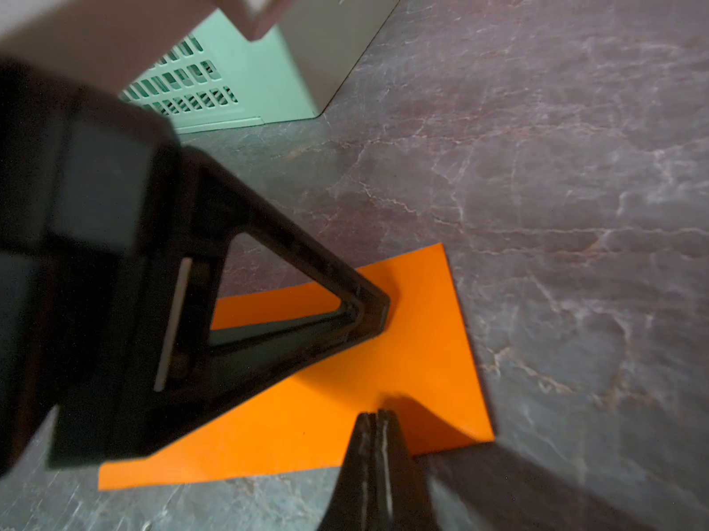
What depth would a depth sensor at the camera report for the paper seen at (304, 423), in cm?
11.2

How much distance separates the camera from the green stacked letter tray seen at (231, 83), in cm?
25.7

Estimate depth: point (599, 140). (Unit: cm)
12.6

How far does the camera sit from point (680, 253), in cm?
9.1

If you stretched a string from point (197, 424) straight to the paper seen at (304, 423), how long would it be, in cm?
4.7

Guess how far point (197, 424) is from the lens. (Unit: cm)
7.4

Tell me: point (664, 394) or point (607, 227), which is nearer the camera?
point (664, 394)

